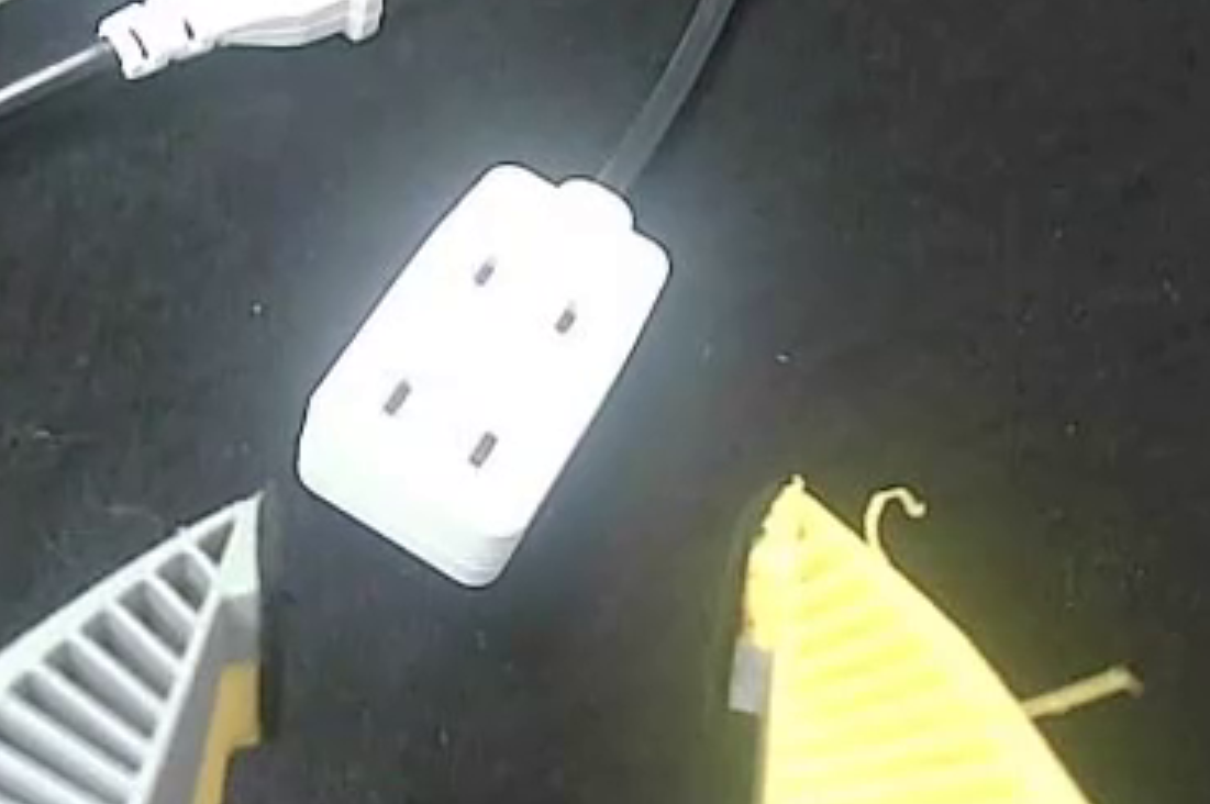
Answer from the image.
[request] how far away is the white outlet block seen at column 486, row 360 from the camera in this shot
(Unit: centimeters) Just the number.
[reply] 18.0
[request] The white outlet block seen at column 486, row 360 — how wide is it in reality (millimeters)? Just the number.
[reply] 29
